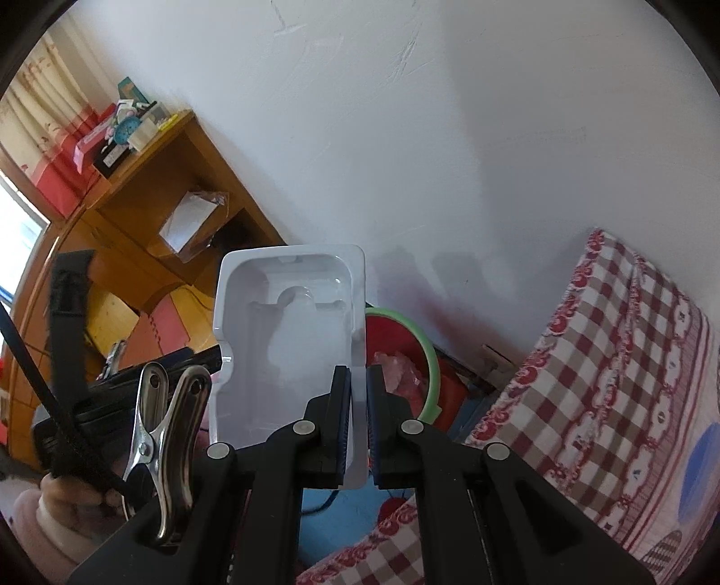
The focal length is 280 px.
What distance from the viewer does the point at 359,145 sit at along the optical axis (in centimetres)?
28.9

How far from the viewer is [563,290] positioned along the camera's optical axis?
0.24 m

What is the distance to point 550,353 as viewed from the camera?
13.2cm

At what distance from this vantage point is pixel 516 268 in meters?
0.28

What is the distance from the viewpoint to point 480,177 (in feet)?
0.71

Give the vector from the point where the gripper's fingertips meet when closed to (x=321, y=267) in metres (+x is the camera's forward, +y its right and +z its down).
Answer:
(0.006, -0.021, -0.053)

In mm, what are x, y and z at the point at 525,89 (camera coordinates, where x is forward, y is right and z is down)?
(116, 107, -138)

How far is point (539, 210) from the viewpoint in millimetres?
194

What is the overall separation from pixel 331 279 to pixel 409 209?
0.24 meters

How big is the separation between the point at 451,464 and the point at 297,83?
36.2 centimetres

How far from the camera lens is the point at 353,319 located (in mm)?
122

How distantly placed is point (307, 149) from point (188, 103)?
44.8 centimetres

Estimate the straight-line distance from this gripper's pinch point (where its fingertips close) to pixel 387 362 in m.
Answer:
0.44

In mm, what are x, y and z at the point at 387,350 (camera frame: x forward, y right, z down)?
(567, 54, 100)

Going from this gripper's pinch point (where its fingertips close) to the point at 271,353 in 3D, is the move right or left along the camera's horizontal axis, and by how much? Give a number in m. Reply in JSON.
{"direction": "left", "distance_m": 0.048}

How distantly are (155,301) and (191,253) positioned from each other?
0.93 meters

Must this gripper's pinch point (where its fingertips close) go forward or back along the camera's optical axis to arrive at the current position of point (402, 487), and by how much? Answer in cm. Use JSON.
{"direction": "back", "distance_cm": 6.5}

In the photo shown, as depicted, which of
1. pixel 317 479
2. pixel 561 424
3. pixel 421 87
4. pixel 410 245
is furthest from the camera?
pixel 410 245

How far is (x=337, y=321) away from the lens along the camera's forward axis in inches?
5.44

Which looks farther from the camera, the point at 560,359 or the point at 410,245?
the point at 410,245

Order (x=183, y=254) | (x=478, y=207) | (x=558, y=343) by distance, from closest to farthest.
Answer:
(x=558, y=343)
(x=478, y=207)
(x=183, y=254)

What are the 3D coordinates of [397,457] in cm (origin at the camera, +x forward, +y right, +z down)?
(6.9, 1.0, 4.4)

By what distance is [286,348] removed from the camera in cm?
13.8

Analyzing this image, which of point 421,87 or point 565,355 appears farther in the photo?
point 421,87

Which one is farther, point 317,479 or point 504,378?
point 504,378

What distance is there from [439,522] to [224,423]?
0.370 ft

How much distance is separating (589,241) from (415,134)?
0.585 ft
